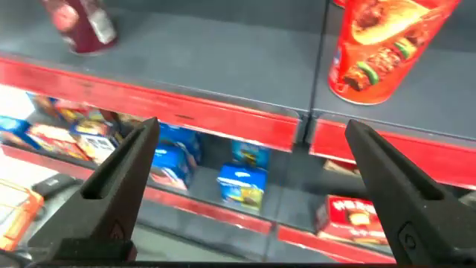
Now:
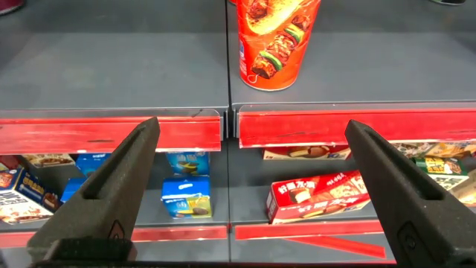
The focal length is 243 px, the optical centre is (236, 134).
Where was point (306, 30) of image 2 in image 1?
[419, 46]
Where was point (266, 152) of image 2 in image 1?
[329, 162]
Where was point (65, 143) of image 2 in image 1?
[156, 112]
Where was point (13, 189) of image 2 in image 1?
[107, 139]
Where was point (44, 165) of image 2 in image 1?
[131, 124]
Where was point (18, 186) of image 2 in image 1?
[111, 137]
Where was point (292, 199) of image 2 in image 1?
[346, 218]
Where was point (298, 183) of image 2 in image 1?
[357, 204]
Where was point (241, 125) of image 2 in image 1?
[317, 132]
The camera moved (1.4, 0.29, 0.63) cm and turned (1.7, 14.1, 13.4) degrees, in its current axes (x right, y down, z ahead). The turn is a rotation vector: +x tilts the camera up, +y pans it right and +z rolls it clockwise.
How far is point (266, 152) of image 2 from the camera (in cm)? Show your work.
Same point in image 1: (329, 162)
Lens distortion: small
Without the rotation = (329, 162) rotated by (-1.7, -14.1, -13.4) degrees = (270, 153)
Disparity in x = 270 - 266 = 4 px, too small to triangulate
Estimated depth ≈ 64.8 cm
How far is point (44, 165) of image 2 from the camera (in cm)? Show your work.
Same point in image 1: (131, 124)
Lens distortion: small
Without the rotation = (131, 124) rotated by (-1.7, -14.1, -13.4) degrees = (52, 166)
Disparity in x = 52 - 44 = 8 px, too small to triangulate
Estimated depth ≈ 63.2 cm
